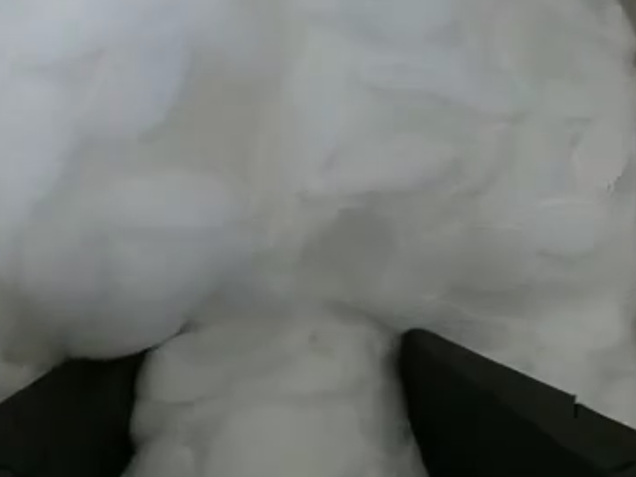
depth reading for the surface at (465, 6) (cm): 11
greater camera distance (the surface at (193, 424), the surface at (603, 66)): surface at (603, 66)
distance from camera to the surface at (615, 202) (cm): 12
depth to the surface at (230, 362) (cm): 9
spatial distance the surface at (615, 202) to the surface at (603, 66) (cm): 3
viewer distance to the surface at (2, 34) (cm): 9
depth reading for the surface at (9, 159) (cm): 9
